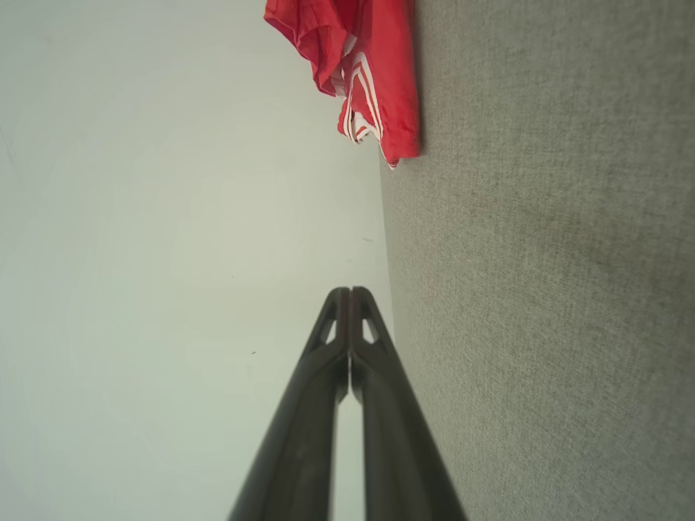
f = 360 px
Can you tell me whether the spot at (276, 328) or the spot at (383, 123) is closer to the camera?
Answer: The spot at (383, 123)
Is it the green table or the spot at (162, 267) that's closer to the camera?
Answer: Not in the image
